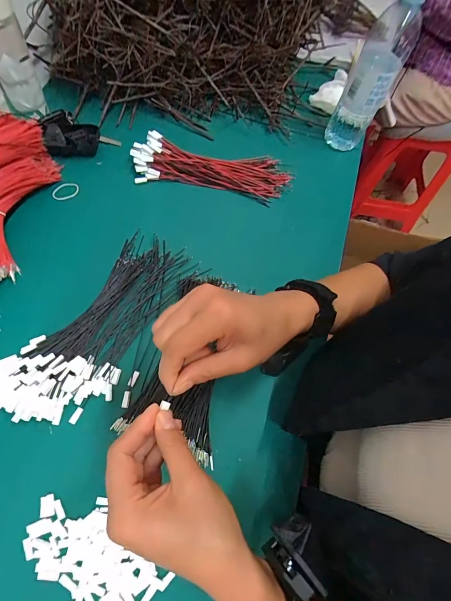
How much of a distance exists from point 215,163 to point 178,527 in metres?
0.524

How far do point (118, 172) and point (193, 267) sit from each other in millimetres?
218

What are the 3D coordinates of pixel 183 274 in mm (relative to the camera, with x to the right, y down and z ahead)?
(-61, -34, 472)

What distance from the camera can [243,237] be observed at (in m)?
0.614

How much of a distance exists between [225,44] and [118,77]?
205 mm

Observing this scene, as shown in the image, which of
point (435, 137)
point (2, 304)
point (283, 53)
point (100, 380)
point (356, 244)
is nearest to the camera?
point (100, 380)

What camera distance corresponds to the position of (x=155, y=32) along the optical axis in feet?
1.858

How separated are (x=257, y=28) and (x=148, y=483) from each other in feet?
2.461

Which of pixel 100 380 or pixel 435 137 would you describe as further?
pixel 435 137

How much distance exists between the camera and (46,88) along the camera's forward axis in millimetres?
654

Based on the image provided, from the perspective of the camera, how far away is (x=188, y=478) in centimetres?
21.5

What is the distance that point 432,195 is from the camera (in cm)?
151.1

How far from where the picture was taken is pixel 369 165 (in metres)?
1.332

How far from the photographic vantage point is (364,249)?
3.785 feet

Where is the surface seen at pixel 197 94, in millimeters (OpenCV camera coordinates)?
(-53, -368, 635)

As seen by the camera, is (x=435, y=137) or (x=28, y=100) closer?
(x=28, y=100)

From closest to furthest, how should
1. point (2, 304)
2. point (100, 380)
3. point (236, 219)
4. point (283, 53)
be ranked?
point (100, 380)
point (2, 304)
point (236, 219)
point (283, 53)

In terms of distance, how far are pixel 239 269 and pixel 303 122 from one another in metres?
0.298

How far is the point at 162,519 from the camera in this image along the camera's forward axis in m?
0.192

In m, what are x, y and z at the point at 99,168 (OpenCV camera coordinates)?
(-0.210, -0.215, 0.560)

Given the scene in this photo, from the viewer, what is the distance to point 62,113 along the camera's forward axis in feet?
1.872

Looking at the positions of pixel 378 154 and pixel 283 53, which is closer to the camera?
pixel 283 53

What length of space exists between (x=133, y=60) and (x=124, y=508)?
64.1 centimetres
